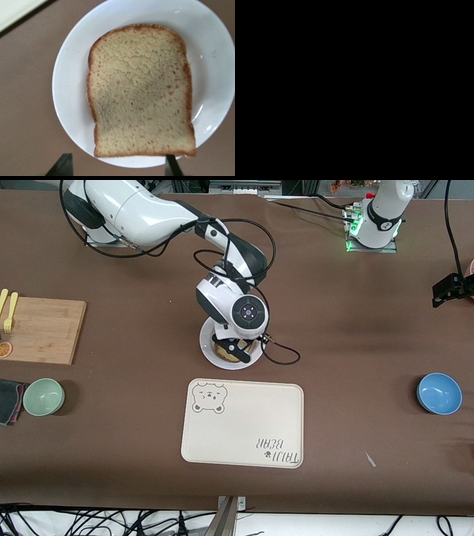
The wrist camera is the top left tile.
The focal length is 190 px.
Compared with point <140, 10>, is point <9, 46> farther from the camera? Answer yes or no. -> yes
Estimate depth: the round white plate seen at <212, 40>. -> 20.7 centimetres
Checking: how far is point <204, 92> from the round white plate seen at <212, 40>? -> 6.8 centimetres
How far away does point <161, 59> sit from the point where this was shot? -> 18.7 centimetres
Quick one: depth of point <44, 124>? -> 25.9 centimetres
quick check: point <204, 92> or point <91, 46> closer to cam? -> point <91, 46>
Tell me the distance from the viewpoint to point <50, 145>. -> 27.0 centimetres
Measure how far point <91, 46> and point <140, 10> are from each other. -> 6.3 centimetres
